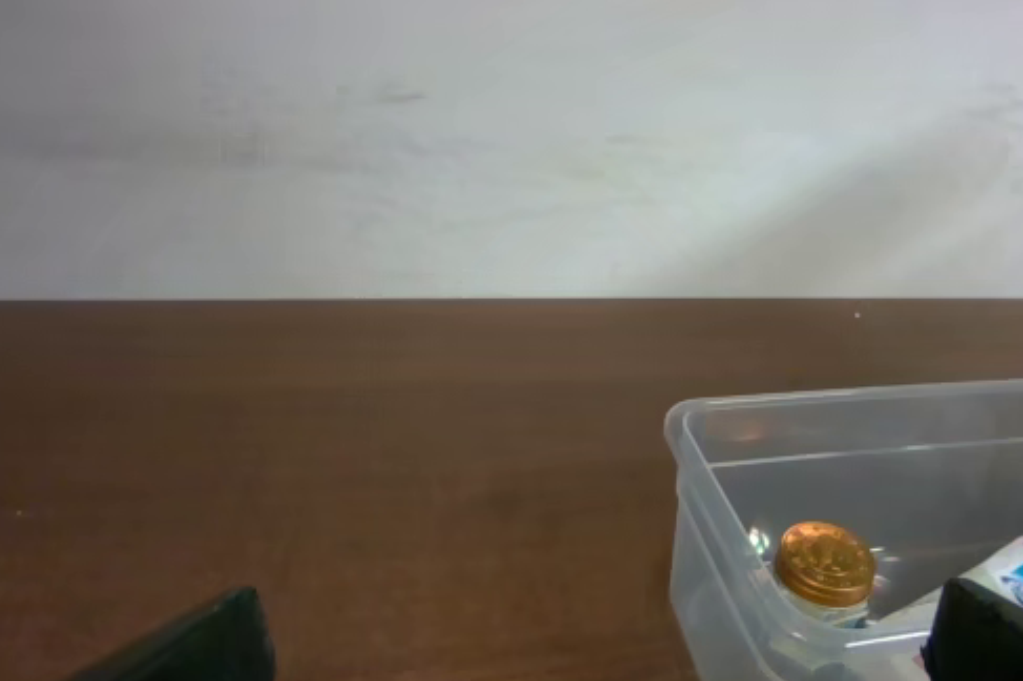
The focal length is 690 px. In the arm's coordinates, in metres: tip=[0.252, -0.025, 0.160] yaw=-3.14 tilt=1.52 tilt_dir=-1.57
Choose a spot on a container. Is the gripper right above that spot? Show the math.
Container: pixel (921, 463)
Going straight down, the gripper lands: below the picture
Gap right in the picture ≈ 0.167 m
Gap up in the picture ≈ 0.214 m
Picture right, in the arm's axes = (cos(yaw), sin(yaw)) = (cos(-3.14), sin(-3.14)) = (-1.000, -0.002)
Picture up, in the arm's axes = (-sin(yaw), cos(yaw)) = (0.002, -1.000)
Move = gap right × picture right + gap up × picture up = 0.167 × (-1.000, -0.002) + 0.214 × (0.002, -1.000) = (-0.167, -0.214) m
New position = tip + move = (0.252, -0.025) + (-0.167, -0.214) = (0.085, -0.239) m
Distance to move = √((-0.167)² + (-0.214)²) = 0.271 m
Lined up (within 0.02 m)? 0.271 ≥ 0.02, so no
